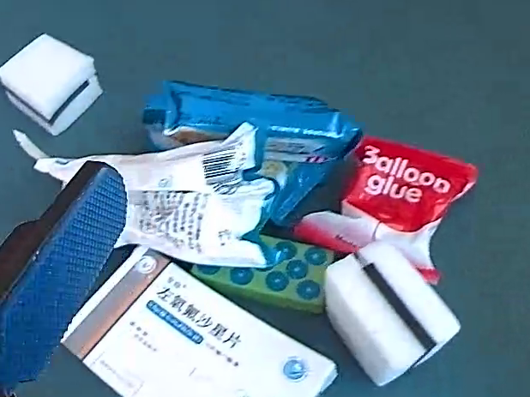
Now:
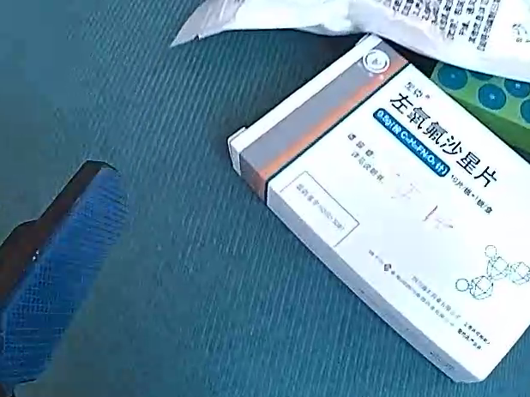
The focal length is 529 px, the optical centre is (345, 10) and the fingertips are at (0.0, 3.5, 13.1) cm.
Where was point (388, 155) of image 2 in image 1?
[158, 333]
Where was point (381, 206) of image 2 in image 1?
[157, 369]
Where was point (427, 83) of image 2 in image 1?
[184, 276]
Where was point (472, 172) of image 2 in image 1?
[221, 338]
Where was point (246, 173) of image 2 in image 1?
[74, 353]
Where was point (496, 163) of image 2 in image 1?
[240, 329]
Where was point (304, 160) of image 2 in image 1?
[103, 343]
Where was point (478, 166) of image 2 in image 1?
[226, 333]
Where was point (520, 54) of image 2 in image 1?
[231, 252]
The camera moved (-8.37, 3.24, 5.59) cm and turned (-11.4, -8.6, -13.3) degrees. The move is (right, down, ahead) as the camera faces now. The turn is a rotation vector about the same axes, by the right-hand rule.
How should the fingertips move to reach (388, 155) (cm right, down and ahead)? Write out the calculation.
Match in image 1: (158, 333)
Lens distortion: too large to triangulate
Estimated depth ≈ 15.3 cm
Right of the camera = (x − centre x) × depth ÷ focal length = (388 − 345) × 15.3 ÷ 529 = 1.2 cm
Down from the camera = (y − centre y) × depth ÷ focal length = (155 − 10) × 15.3 ÷ 529 = 4.2 cm
From the fingertips = (right, down, depth) − fingertips = (1.2, 4.2, 15.3) − (0.0, 3.5, 13.1) = (1.2, 0.7, 2.2) cm
If I closed now, would that point be between the fingertips? no
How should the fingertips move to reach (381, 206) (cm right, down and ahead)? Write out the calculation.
Match in image 1: (157, 369)
Lens distortion: too large to triangulate
Estimated depth ≈ 14.3 cm
Right of the camera ≈ 1.0 cm
Down from the camera ≈ 5.6 cm
From the fingertips = (right, down, depth) − fingertips = (1.0, 5.6, 14.3) − (0.0, 3.5, 13.1) = (1.0, 2.1, 1.2) cm
If I closed now, would that point be between the fingertips? no
